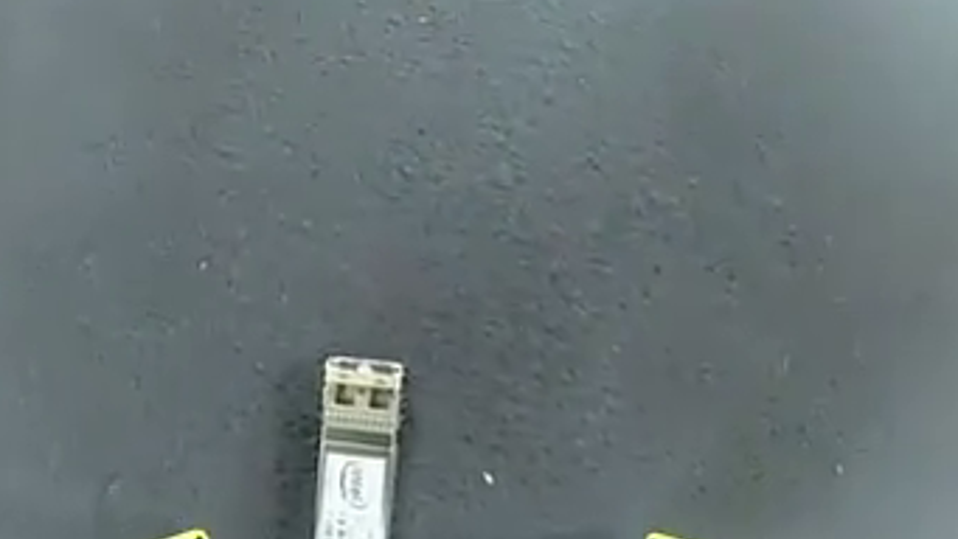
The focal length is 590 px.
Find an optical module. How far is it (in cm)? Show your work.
Location: (355, 534)
Endpoints: (315, 496), (390, 503)
Size in the image = √((390 − 315)² + (503 − 496)²) = 75 px
Real size ≈ 1.4 cm
Depth = focal length × real size ÷ size in the image = 590 × 1.4 ÷ 75 = 11.0 cm
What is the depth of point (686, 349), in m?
0.107
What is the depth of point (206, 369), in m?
0.111
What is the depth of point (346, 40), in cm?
11.3
